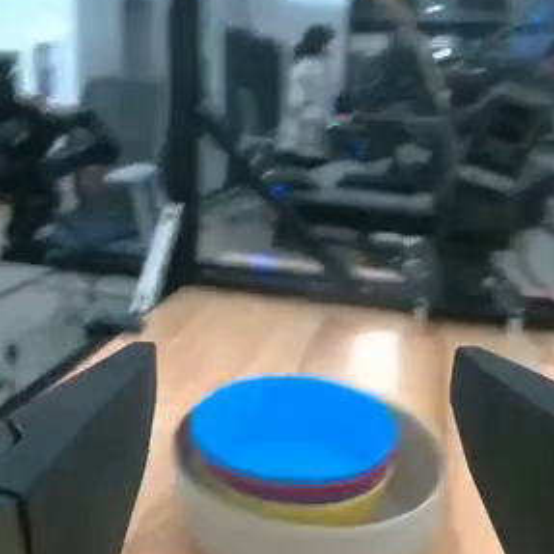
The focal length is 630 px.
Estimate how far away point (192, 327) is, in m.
0.691
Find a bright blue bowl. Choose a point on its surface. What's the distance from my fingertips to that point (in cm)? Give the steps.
Where the fingertips would meet: pixel (318, 365), depth: about 10.9 cm
Bright blue bowl: pixel (290, 431), depth: about 39.5 cm
Ahead = object depth - fingertip depth = 39.5 - 10.9 = 28.6 cm
Right of the fingertips: about 1.0 cm
Down from the fingertips: about 9.0 cm
Straight-line distance = sqrt(ahead^2 + right^2 + down^2) = sqrt(28.6^2 + 1.0^2 + 9.0^2) = 30.0 cm
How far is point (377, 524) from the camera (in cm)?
29.5
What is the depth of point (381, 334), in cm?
68.6
